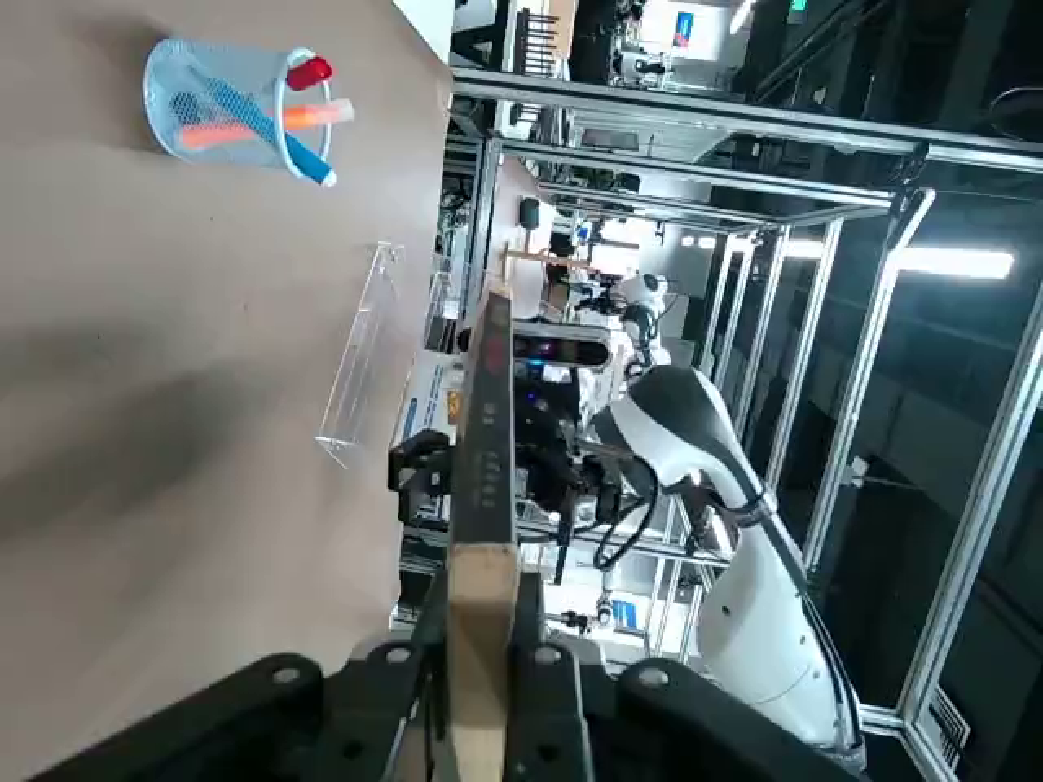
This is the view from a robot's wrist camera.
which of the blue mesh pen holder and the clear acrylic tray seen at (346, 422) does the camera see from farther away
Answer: clear acrylic tray
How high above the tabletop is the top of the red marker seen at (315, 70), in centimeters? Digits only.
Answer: 12.4
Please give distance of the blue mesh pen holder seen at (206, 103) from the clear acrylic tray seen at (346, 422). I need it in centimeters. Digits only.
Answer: 54.4
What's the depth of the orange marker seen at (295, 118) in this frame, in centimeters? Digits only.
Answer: 46.5
